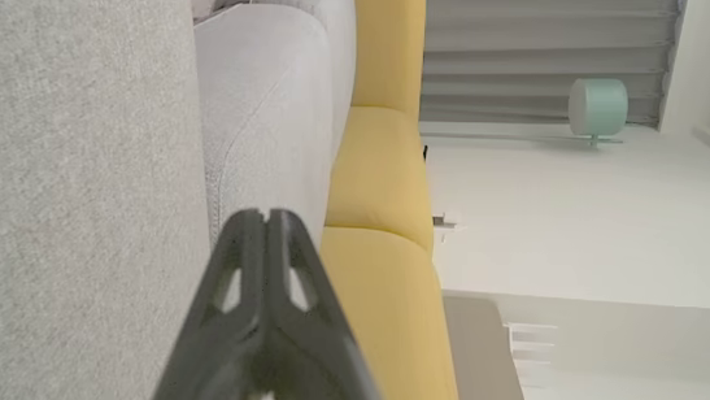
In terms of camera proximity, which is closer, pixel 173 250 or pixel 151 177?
pixel 151 177

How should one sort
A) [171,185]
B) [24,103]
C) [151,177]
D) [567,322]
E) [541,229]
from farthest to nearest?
1. [541,229]
2. [567,322]
3. [171,185]
4. [151,177]
5. [24,103]

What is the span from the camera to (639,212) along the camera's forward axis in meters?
2.758

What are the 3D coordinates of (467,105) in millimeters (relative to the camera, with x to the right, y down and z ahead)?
(648, -558, 3853)

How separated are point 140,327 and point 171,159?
0.086 meters

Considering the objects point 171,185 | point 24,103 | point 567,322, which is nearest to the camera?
point 24,103

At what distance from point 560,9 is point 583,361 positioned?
7.093ft

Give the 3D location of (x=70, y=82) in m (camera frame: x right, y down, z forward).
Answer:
(-0.092, -0.038, 0.194)

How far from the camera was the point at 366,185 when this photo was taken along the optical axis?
2.033 metres

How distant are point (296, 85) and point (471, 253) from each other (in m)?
1.447

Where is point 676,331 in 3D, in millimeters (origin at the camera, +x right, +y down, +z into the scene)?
(986, 407, 2128)

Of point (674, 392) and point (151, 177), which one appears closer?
point (151, 177)

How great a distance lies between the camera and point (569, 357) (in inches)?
85.40

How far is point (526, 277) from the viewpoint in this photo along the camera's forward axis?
2.195 metres

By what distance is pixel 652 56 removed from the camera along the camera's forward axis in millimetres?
3730

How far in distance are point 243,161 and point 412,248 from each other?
43.57 inches

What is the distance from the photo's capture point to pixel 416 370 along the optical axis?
49.49 inches

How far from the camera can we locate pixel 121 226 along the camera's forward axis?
9.44 inches

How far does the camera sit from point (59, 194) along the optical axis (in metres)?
0.190

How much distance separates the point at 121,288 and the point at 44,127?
8.4cm

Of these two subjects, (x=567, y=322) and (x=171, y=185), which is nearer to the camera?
(x=171, y=185)

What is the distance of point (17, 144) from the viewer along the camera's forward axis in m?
0.166

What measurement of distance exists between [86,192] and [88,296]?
0.122ft
